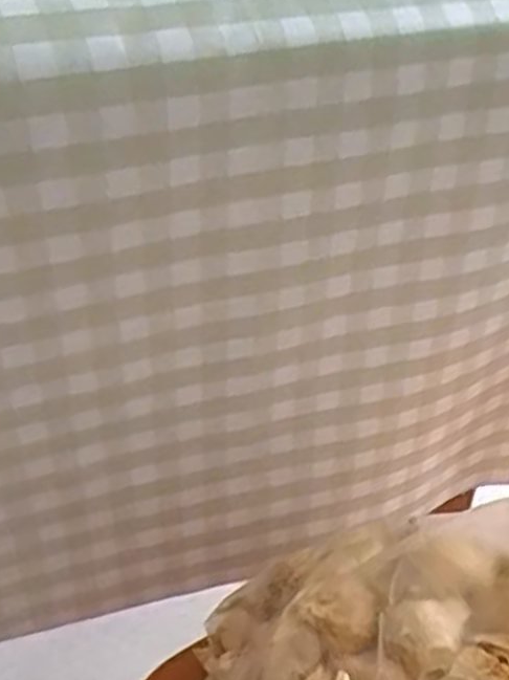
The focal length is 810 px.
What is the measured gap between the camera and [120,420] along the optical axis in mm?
352

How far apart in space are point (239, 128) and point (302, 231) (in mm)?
54

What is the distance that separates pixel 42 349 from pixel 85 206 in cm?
6.2

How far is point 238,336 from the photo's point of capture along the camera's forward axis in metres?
0.346

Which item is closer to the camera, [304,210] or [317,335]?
[304,210]

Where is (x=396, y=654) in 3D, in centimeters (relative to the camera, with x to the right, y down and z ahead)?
(5.4, 12.0, 30.6)

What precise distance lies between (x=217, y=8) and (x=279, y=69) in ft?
0.094

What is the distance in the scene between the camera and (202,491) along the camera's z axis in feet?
1.301

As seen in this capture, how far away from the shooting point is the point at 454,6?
1.026ft

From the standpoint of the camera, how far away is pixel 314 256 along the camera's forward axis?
0.337 meters

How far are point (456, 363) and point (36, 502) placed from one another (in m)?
0.212

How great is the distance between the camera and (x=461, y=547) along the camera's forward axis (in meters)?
0.347

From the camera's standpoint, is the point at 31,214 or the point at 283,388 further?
the point at 283,388

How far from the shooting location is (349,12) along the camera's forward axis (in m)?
0.293

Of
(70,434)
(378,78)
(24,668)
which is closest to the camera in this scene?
(378,78)

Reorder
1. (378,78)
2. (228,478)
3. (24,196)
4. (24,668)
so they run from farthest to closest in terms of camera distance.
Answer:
(24,668) > (228,478) > (378,78) > (24,196)

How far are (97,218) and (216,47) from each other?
0.230 ft

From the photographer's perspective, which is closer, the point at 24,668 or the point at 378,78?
the point at 378,78

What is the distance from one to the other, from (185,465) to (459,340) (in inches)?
5.77

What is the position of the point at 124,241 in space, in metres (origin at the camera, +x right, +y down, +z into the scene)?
(-0.047, -0.036, 0.295)

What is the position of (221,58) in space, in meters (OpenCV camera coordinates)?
(-0.011, -0.094, 0.273)

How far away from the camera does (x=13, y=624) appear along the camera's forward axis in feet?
1.327

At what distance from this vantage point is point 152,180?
11.22 inches
